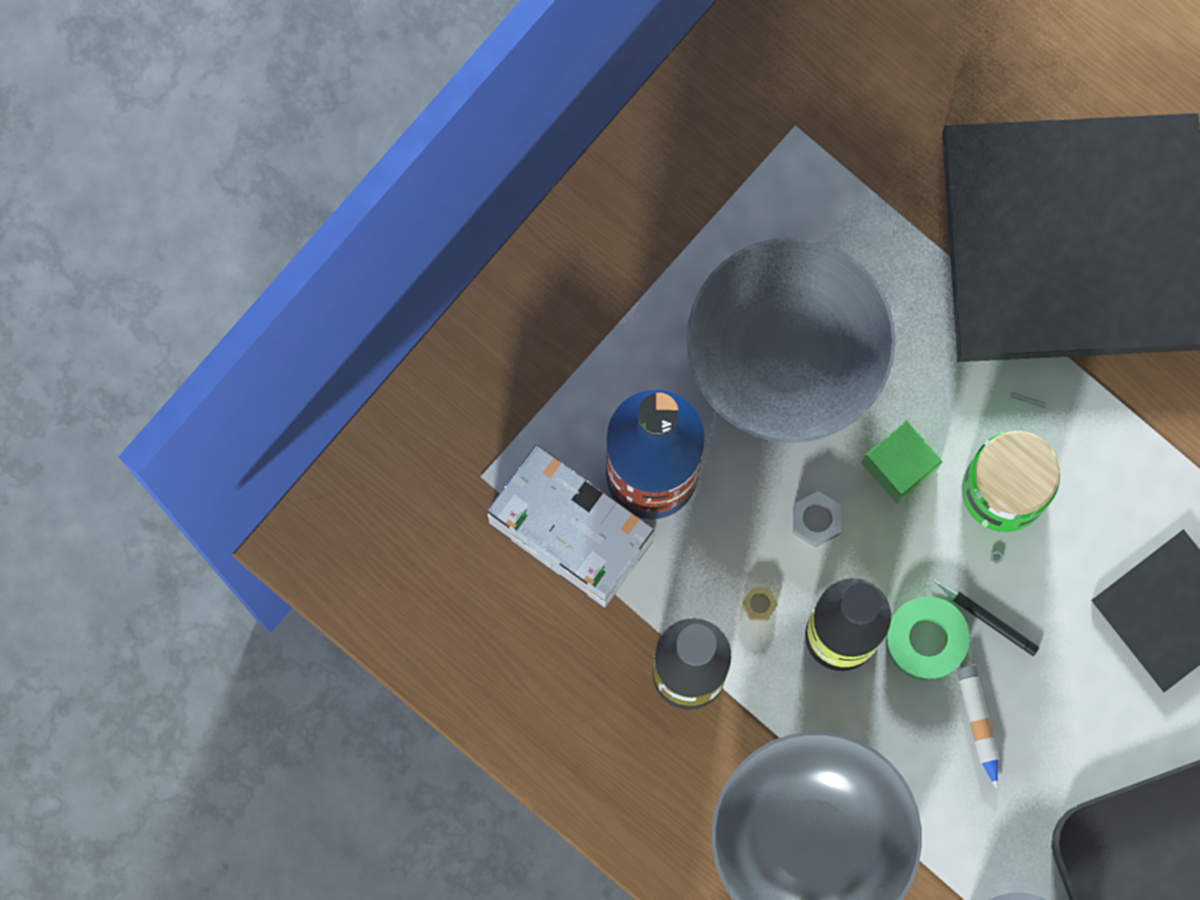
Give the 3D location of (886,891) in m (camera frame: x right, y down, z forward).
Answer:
(0.230, 0.355, 2.868)

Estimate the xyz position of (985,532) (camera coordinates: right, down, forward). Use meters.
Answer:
(0.318, 0.068, 2.947)

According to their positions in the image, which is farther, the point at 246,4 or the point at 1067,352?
the point at 246,4

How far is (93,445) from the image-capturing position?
375.0 cm

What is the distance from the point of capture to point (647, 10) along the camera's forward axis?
3.04 metres

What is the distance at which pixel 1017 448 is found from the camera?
2.85 metres

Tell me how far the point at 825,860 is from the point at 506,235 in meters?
0.68

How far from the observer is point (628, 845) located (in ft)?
9.54

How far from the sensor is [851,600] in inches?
106.50

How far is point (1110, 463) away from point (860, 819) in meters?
0.36

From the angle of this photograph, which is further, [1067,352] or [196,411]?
[1067,352]

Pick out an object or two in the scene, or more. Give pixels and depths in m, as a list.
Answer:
- bowl [816, 823]: 2.905 m
- bottle [691, 663]: 2.702 m

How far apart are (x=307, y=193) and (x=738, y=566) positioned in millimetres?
1020

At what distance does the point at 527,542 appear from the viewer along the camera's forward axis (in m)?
2.88

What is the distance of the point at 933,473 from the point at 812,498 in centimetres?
10.6

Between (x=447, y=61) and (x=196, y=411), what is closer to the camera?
(x=196, y=411)

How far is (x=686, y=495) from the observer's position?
9.487ft

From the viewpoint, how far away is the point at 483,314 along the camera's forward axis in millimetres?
2977
